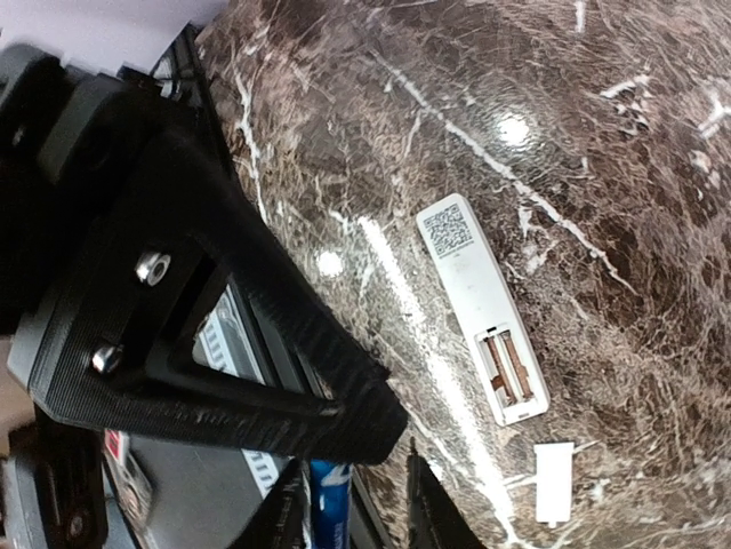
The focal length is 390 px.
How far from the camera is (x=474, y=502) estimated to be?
0.242 m

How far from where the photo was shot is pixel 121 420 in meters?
0.065

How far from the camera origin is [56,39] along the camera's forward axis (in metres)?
0.372

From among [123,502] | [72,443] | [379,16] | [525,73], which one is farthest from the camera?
[123,502]

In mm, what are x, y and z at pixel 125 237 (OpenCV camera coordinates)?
(-42, -7, 63)

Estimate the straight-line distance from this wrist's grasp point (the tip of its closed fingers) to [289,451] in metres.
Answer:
0.027

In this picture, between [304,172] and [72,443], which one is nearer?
[72,443]

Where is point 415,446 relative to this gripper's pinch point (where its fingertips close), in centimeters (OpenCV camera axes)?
(4.4, 7.4, 17.5)

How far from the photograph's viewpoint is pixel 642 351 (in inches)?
7.58

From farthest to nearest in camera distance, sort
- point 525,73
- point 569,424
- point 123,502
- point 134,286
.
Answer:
point 123,502 > point 525,73 > point 569,424 > point 134,286

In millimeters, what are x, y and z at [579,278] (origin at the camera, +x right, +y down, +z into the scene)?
(140, 2, 216)

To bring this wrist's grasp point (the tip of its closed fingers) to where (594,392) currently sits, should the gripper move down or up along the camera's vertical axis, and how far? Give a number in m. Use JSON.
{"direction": "down", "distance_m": 0.022}

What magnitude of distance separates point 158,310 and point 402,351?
8.74 inches

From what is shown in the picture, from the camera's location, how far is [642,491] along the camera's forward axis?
7.13 inches

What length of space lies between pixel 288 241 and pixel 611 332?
26.3 centimetres

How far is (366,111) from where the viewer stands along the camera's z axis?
0.990ft

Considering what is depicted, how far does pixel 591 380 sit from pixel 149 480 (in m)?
0.572

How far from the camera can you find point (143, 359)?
0.075m

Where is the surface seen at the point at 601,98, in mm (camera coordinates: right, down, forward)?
(164, -117, 207)

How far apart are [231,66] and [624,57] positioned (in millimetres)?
401

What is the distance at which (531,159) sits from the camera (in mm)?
234

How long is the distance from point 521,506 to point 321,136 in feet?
1.087

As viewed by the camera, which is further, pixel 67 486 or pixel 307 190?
pixel 307 190

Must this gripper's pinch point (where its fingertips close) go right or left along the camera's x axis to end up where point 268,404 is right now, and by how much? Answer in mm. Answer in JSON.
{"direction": "left", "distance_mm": 18}

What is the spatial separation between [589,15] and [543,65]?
0.061m

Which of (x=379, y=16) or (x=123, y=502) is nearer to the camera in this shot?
(x=379, y=16)

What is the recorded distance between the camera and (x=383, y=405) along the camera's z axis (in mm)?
79
